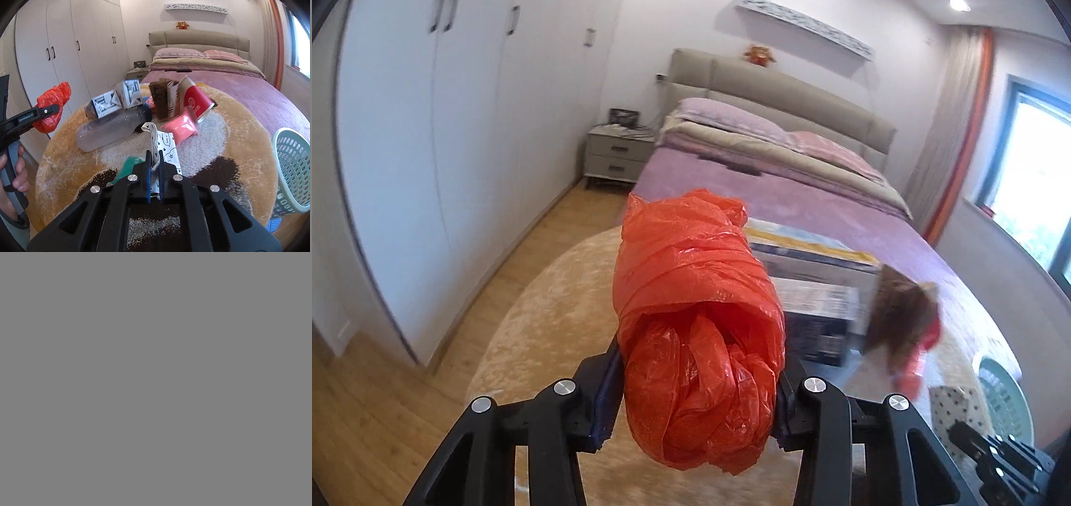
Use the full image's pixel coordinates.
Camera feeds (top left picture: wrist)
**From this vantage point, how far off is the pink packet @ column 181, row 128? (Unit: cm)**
18.9

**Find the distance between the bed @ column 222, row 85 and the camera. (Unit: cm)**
87.6

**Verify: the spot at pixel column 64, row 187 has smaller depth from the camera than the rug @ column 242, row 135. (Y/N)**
Y

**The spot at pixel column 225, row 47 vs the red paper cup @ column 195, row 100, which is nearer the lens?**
red paper cup @ column 195, row 100

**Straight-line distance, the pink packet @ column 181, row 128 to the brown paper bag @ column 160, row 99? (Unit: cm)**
7.0

